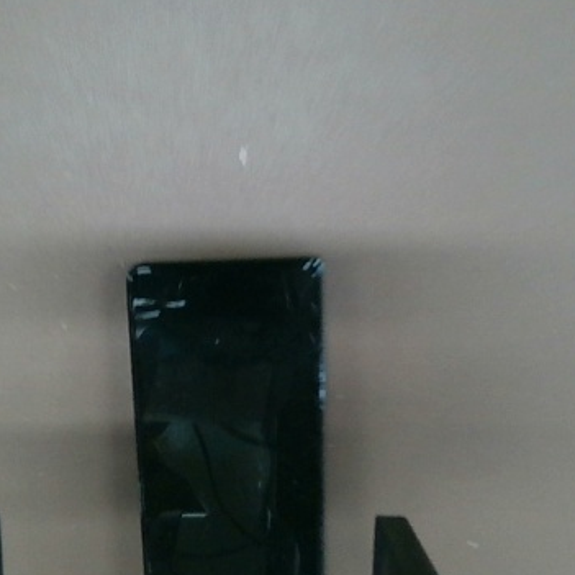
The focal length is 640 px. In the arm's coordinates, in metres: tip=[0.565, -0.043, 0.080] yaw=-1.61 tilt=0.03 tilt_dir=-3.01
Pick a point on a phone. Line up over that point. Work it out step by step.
Phone: pixel (225, 333)
Going straight down, the gripper lands at: (202, 439)
Offset right in the picture ≈ 0.010 m
Offset up in the picture ≈ 0.038 m
Picture right, in the arm's axes = (cos(yaw), sin(yaw)) = (cos(-1.61), sin(-1.61)) = (-0.039, -0.999)
Picture up, in the arm's axes = (-sin(yaw), cos(yaw)) = (0.999, -0.039)
Move = offset right · picture right + offset up · picture up = 0.010 · (-0.039, -0.999) + 0.038 · (0.999, -0.039) = (0.038, -0.011) m
Goal = tip + move = (0.565, -0.043) + (0.038, -0.011) = (0.603, -0.054) m
Length of the move = √(0.038² + (-0.011)²) = 0.040 m
Already lined up (within 0.02 m)? 0.040 ≥ 0.02, so no
